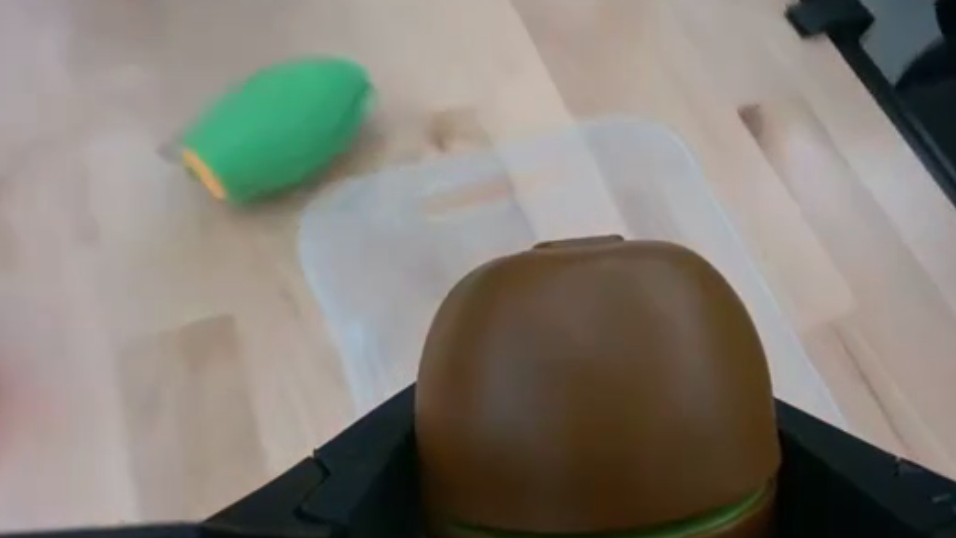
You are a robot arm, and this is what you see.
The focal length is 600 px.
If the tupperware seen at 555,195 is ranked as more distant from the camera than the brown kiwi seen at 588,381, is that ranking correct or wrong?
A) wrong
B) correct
B
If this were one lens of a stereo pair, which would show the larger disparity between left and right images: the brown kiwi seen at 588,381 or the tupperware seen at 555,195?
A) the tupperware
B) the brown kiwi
B
